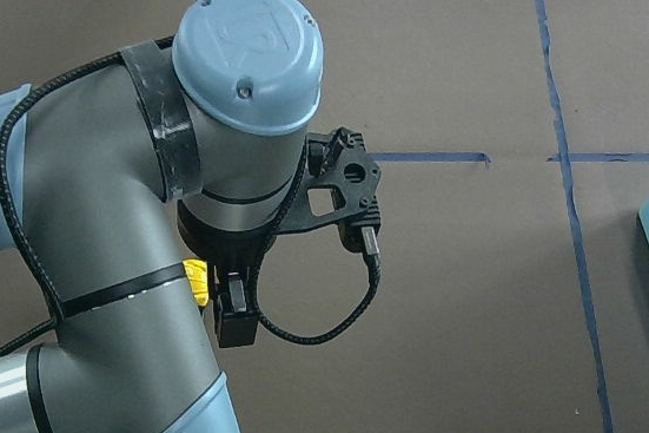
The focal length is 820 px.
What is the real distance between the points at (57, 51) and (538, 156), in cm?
66.4
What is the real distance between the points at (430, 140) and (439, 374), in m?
0.259
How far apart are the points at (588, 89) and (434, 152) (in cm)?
20.3
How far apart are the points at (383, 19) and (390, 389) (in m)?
0.439
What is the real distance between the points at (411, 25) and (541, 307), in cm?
36.0
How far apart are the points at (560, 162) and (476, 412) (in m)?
0.297
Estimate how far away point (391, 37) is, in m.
0.954
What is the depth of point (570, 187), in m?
0.892
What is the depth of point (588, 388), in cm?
81.3
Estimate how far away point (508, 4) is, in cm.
97.4
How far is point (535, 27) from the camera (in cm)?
96.6
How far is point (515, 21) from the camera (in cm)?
97.0
